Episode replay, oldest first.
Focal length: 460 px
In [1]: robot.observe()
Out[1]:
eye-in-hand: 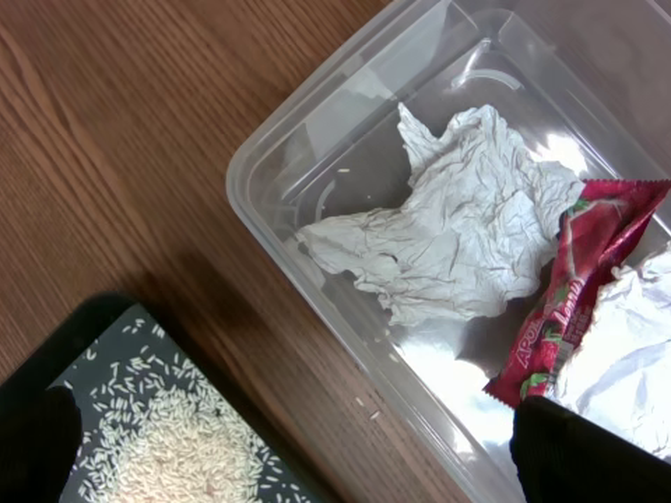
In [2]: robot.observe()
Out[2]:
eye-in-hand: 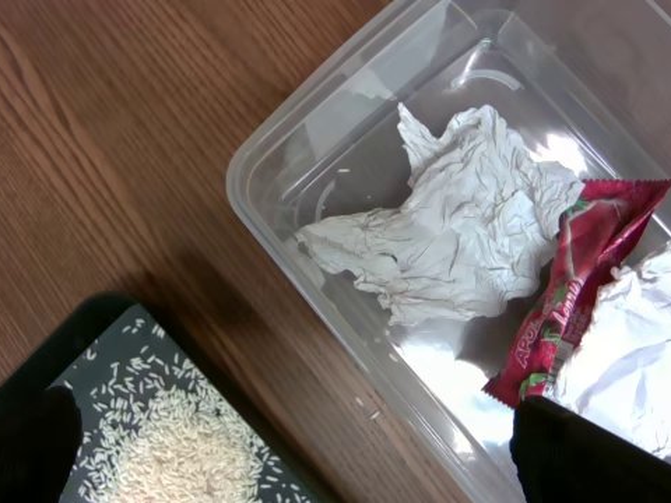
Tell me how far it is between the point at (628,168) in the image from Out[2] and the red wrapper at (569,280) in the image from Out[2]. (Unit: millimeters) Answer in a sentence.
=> The straight-line distance between the point at (628,168) in the image from Out[2] and the red wrapper at (569,280) in the image from Out[2] is 102mm.
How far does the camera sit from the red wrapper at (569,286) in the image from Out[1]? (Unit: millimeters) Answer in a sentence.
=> The range from the camera to the red wrapper at (569,286) in the image from Out[1] is 226mm.
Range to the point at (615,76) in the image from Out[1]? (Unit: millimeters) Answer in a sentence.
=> The point at (615,76) in the image from Out[1] has a depth from the camera of 282mm.
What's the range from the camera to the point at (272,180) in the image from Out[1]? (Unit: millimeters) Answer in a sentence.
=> The estimated depth of the point at (272,180) in the image from Out[1] from the camera is 278mm.
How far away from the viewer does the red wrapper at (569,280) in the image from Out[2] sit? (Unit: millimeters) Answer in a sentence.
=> The estimated depth of the red wrapper at (569,280) in the image from Out[2] from the camera is 228mm.
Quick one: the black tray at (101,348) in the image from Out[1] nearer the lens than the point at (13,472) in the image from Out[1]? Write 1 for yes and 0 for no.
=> 0
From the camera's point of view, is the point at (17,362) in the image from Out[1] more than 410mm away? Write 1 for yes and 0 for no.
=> 0
